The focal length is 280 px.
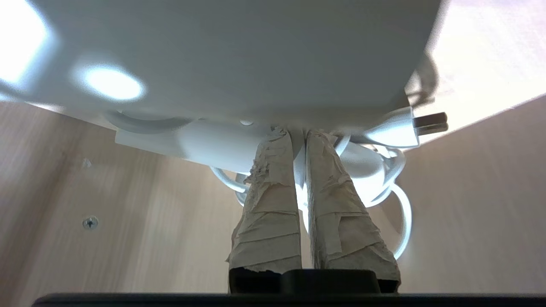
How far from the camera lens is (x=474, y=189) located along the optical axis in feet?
0.834

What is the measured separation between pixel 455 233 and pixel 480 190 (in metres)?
0.048

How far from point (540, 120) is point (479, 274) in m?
0.142

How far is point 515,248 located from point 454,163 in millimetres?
88

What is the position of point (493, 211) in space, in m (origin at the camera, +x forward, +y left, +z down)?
(0.238, -0.195, 0.050)

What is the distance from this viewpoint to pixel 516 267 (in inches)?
8.62

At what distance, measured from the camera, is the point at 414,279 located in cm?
28.7

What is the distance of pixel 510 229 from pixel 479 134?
0.295 feet

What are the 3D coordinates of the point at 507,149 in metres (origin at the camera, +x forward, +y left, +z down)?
(0.237, -0.207, -0.004)

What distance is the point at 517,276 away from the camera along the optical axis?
21.8 centimetres

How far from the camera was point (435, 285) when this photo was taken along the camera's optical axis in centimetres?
27.1

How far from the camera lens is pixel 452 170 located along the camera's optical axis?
275mm

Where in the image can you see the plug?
(429, 121)

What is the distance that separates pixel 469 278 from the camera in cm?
24.7

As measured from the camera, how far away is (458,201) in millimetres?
264
